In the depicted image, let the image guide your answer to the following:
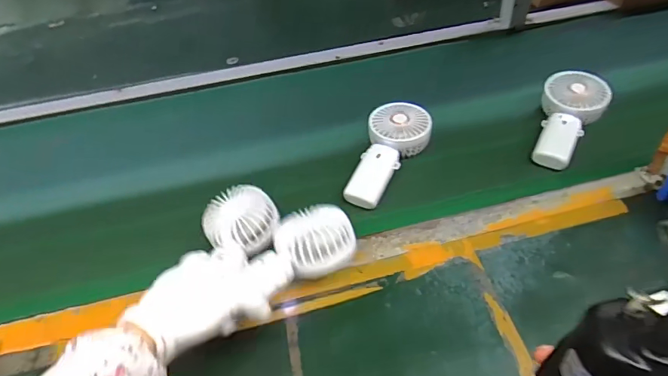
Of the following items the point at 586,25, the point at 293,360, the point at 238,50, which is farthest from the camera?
the point at 238,50

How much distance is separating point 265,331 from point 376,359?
12.3 centimetres

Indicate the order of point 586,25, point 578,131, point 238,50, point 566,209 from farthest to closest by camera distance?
point 238,50
point 586,25
point 578,131
point 566,209

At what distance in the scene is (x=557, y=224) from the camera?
502 mm

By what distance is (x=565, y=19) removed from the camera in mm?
772

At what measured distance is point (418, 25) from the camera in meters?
0.836

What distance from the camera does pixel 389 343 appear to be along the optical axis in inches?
17.38

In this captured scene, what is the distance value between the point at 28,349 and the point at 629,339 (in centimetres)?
55.2

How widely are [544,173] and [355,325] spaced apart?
13.22 inches

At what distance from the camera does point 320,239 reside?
1.473 feet

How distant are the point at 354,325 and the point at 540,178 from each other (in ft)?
1.084

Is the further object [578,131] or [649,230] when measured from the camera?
[578,131]

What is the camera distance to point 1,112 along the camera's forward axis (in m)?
0.787

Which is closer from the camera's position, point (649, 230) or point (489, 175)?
point (649, 230)

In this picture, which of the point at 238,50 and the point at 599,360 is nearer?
the point at 599,360

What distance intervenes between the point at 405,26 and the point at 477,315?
602 millimetres

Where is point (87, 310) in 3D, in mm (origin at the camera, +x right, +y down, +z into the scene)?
(-279, 139, 502)

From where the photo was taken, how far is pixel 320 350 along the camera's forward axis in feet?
1.449

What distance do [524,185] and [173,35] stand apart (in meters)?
0.826

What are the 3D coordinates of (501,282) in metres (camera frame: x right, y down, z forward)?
(0.185, 0.104, 0.468)

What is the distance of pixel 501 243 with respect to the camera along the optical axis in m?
0.499

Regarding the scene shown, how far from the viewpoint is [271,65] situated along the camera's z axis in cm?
80.3

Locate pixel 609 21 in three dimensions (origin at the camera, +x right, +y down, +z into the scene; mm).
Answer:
(480, -290, 725)
